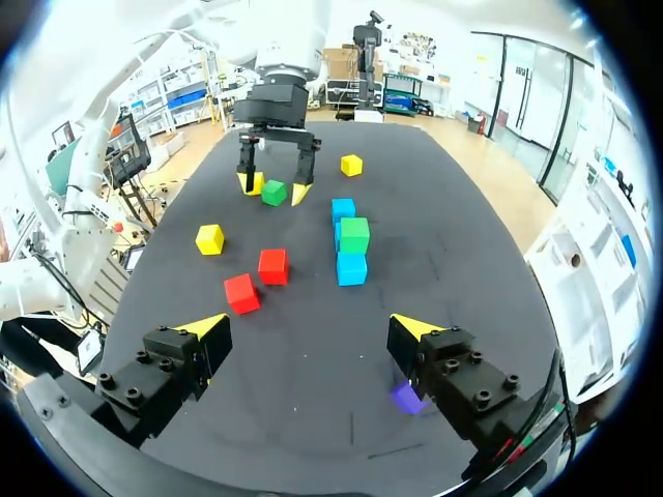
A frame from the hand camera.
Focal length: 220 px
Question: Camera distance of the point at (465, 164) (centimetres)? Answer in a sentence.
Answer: The point at (465, 164) appears at a camera distance of 211.7 cm.

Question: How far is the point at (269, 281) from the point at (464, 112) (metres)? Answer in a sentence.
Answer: In the real scene, the point at (269, 281) and the point at (464, 112) are separated by 5.672 m, point to point.

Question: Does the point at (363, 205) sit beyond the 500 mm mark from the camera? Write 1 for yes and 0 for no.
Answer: 0

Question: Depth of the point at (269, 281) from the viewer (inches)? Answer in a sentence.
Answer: The depth of the point at (269, 281) is 9.9 in.

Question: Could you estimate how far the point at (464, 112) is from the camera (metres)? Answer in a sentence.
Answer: The distance from the camera to the point at (464, 112) is 3.552 m.

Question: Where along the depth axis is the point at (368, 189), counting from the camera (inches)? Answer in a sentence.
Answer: Looking through the camera, the point at (368, 189) is about 15.1 in away.

